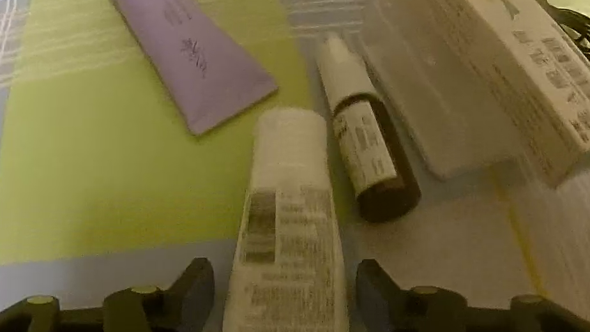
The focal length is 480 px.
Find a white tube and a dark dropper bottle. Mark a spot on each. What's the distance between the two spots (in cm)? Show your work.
White tube: pixel (289, 234), depth ≈ 15.1 cm
Dark dropper bottle: pixel (366, 132), depth ≈ 18.1 cm
Gap in the image plane ≈ 4.5 cm
Depth gap = 18.1 - 15.1 = 3.0 cm
Total distance = √(gap in the image plane² + depth gap²) = √(4.5² + 3.0²) = 5.4 cm
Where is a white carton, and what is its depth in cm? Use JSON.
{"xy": [509, 49], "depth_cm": 15.9}
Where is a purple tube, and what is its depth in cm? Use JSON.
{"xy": [184, 36], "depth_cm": 21.2}
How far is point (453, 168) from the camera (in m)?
0.19
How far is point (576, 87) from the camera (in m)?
0.15
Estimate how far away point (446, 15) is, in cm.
18.5
